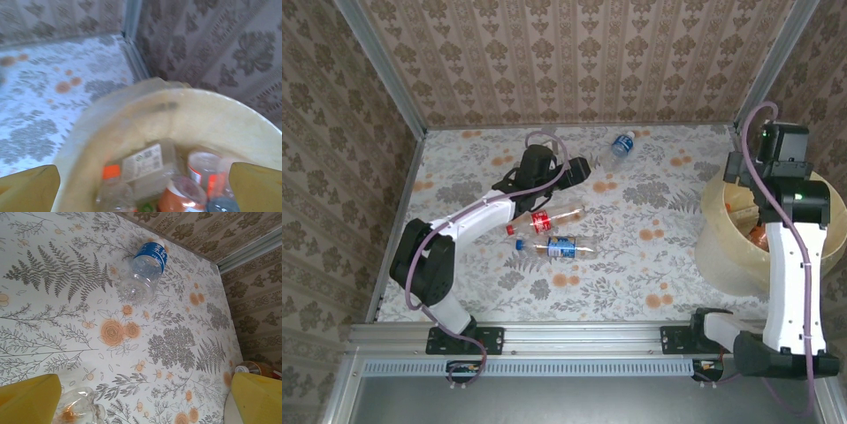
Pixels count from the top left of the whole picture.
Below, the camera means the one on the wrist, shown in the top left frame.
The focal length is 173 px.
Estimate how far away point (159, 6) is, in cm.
44.8
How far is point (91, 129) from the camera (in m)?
0.158
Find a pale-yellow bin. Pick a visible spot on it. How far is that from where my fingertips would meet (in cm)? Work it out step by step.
Where the fingertips would meet: at (144, 171), depth: about 9.3 cm
Pale-yellow bin: at (189, 110), depth: about 23.3 cm
Ahead = object depth - fingertip depth = 23.3 - 9.3 = 14.0 cm
Right of the fingertips: about 6.3 cm
Down from the fingertips: about -2.9 cm
Distance = sqrt(ahead^2 + right^2 + down^2) = sqrt(14.0^2 + 6.3^2 + (-2.9)^2) = 15.6 cm
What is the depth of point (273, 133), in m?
0.197
